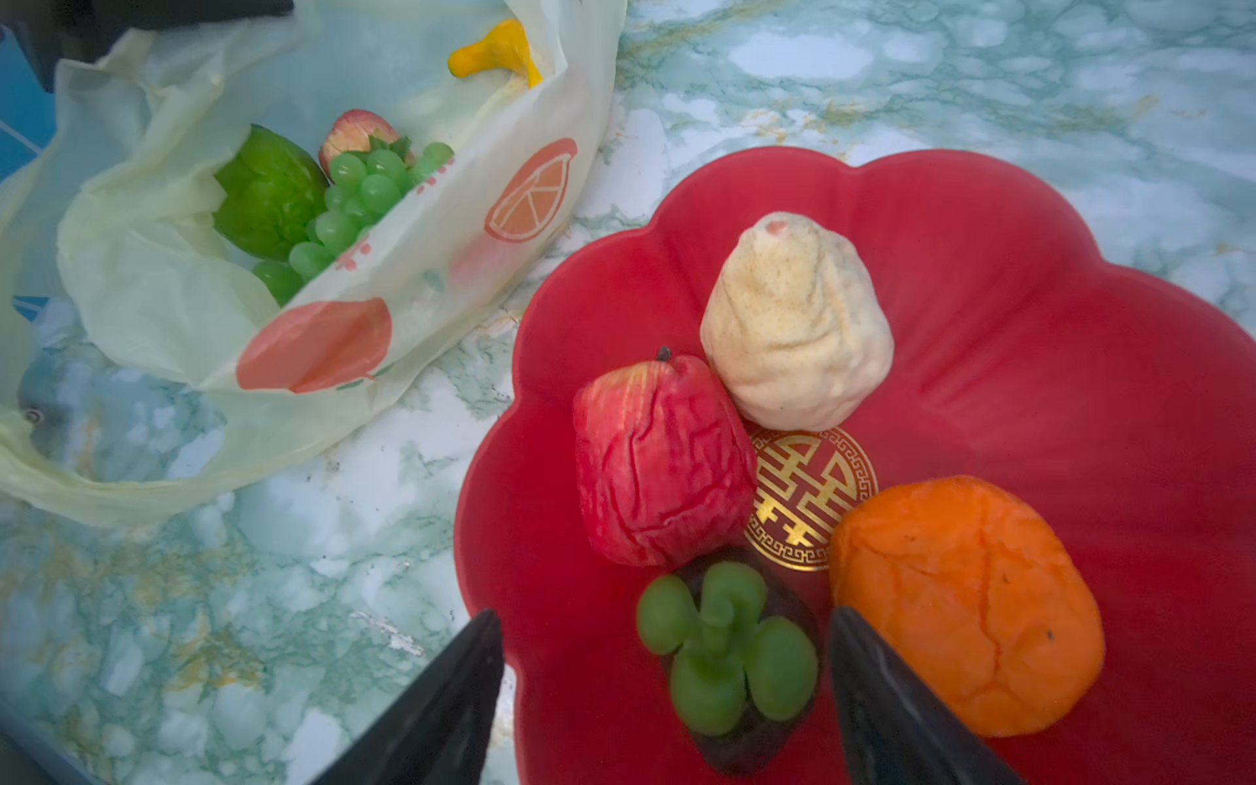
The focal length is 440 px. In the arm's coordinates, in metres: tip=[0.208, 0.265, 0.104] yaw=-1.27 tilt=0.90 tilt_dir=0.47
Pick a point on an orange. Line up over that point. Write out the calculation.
Orange: pixel (952, 568)
Where the gripper would land: (679, 624)
Offset right in the image: about 0.077 m
Offset up in the image: about 0.014 m
Image right, in the arm's axes = (cos(yaw), sin(yaw)) = (cos(-1.27), sin(-1.27)) = (0.296, -0.955)
Image up, in the arm's axes = (-sin(yaw), cos(yaw)) = (0.955, 0.296)
Move = offset right * image right + offset up * image up = 0.077 * (0.296, -0.955) + 0.014 * (0.955, 0.296) = (0.036, -0.069) m
Target = tip + move = (0.208, 0.265) + (0.036, -0.069) = (0.244, 0.196) m
Length of the move = sqrt(0.036^2 + (-0.069)^2) = 0.078 m
Lined up already (within 0.02 m)? 0.078 >= 0.02, so no
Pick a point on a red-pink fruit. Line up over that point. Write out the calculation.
Red-pink fruit: pixel (664, 453)
Where the gripper would land: (679, 624)
Offset right in the image: about -0.003 m
Offset up in the image: about 0.046 m
Image right, in the arm's axes = (cos(yaw), sin(yaw)) = (cos(-1.27), sin(-1.27)) = (0.296, -0.955)
Image up, in the arm's axes = (-sin(yaw), cos(yaw)) = (0.955, 0.296)
Move = offset right * image right + offset up * image up = -0.003 * (0.296, -0.955) + 0.046 * (0.955, 0.296) = (0.043, 0.016) m
Target = tip + move = (0.208, 0.265) + (0.043, 0.016) = (0.251, 0.281) m
Length of the move = sqrt(0.043^2 + 0.016^2) = 0.046 m
Lined up already (within 0.02 m)? 0.046 >= 0.02, so no
